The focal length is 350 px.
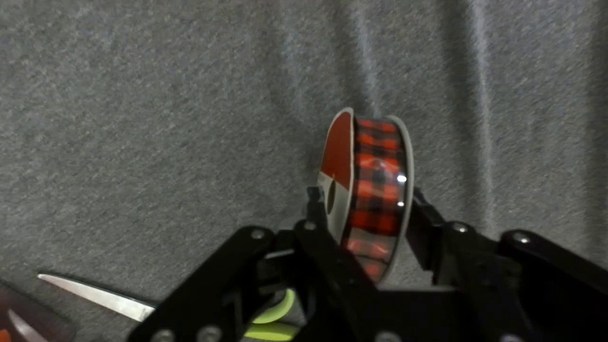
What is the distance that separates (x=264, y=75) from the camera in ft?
0.721

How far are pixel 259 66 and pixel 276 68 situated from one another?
1.1 cm

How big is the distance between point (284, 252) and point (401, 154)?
0.069 m

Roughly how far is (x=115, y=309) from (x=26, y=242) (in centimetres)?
7.4

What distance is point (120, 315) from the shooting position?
0.258 metres

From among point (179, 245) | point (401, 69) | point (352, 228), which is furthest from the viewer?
point (179, 245)

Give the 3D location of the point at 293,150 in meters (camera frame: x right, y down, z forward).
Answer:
(-0.007, -0.015, 0.234)

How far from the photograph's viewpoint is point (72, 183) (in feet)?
0.749

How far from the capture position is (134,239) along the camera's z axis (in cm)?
24.2

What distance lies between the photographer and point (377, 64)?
22.3 centimetres

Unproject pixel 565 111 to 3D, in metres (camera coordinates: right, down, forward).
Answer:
(0.181, -0.042, 0.242)

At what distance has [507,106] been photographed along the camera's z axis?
0.238m

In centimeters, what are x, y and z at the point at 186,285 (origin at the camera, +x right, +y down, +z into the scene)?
(-3.1, 3.0, 9.3)

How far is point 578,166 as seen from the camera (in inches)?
10.00

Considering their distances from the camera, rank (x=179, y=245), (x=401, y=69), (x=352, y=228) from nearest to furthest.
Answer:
1. (x=352, y=228)
2. (x=401, y=69)
3. (x=179, y=245)

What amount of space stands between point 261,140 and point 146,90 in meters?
0.078

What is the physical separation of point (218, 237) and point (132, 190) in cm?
6.5

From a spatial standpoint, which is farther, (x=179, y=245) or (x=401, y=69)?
(x=179, y=245)

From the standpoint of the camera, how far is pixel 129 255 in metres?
0.245

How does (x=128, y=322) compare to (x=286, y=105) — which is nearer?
(x=286, y=105)

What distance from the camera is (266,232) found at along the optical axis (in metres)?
0.120

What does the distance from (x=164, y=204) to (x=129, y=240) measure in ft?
0.122
